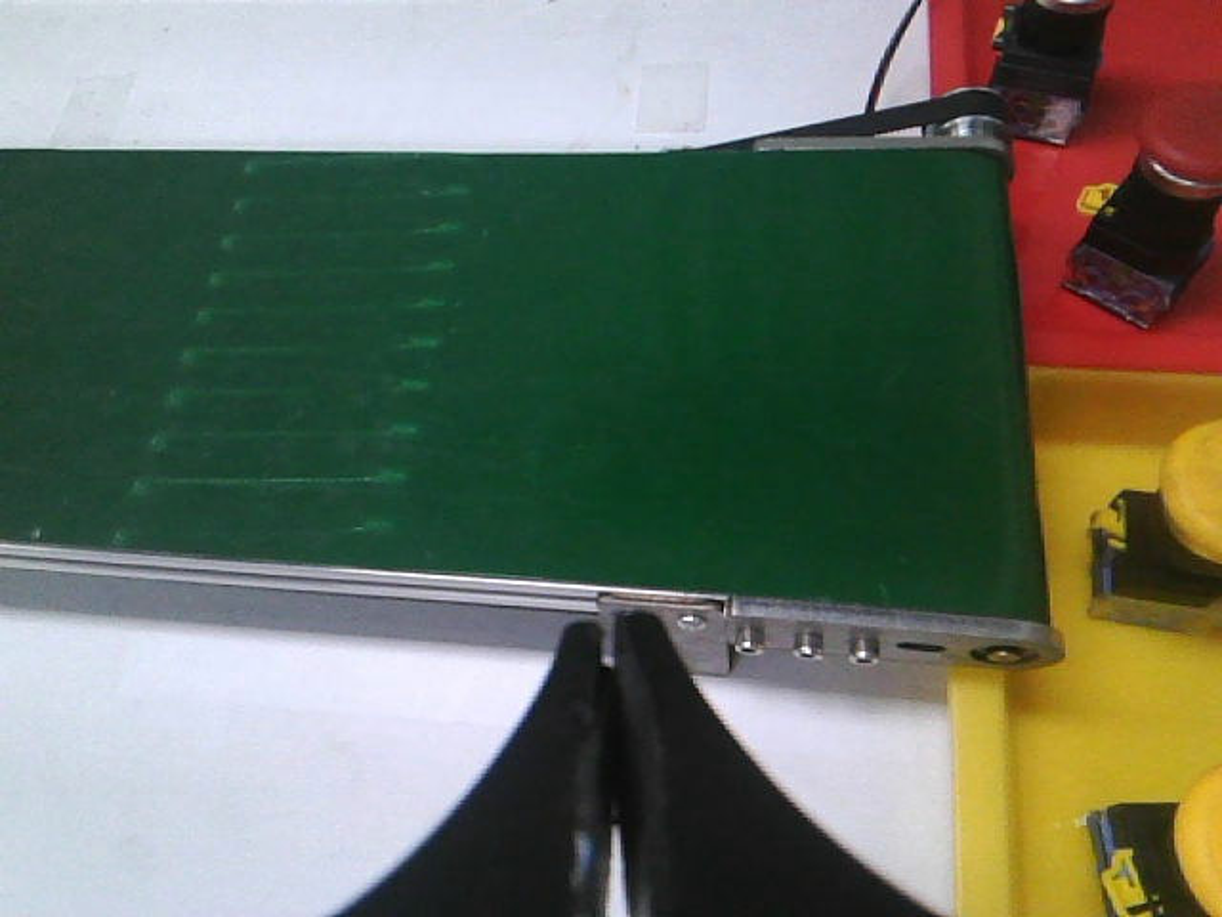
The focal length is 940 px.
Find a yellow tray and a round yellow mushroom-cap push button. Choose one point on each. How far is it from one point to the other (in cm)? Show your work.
Yellow tray: at (1117, 725), depth ≈ 27.8 cm
Round yellow mushroom-cap push button: at (1190, 486), depth ≈ 22.9 cm
Difference in the image plane ≈ 7.3 cm
Depth difference = 27.8 - 22.9 = 4.9 cm
Total distance = √(difference in the image plane² + depth difference²) = √(7.3² + 4.9²) = 8.8 cm
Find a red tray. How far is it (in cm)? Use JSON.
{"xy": [1159, 46], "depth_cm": 39.4}
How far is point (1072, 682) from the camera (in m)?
0.284
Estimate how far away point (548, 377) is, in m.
0.274
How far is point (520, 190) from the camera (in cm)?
30.7
